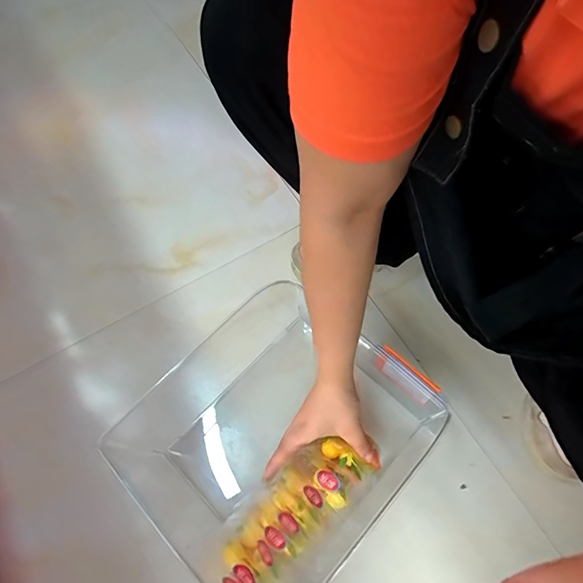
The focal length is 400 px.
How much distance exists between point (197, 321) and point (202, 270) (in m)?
0.082

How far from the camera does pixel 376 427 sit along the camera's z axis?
0.523 m

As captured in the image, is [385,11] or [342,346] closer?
[385,11]

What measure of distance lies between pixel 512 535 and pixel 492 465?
0.075 metres

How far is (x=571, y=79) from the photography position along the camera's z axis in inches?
7.43

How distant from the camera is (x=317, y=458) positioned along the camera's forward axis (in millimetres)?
443

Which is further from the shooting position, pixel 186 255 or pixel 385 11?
pixel 186 255

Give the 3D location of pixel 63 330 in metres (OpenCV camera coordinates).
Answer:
(-0.410, 0.072, 0.735)

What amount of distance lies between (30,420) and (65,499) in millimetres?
119

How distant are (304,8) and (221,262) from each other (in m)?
0.450

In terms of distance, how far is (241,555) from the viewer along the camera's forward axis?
1.274 ft

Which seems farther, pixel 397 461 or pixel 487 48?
pixel 397 461

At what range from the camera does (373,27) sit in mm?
201

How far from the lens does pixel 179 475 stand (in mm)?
514

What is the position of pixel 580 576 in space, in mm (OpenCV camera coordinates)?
(64, 63, 85)

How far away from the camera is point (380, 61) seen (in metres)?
0.213

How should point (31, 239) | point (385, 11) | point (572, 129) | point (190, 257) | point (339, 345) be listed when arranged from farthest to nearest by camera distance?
point (31, 239) > point (190, 257) > point (339, 345) > point (572, 129) > point (385, 11)

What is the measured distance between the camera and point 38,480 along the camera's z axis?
532 millimetres

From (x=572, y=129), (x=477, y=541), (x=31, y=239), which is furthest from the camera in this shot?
(x=31, y=239)

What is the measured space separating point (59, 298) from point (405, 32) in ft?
2.327

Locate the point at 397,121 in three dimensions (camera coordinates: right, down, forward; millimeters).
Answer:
(64, -103, 245)

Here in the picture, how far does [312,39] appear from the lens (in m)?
0.231

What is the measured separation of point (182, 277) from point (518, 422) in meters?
0.518
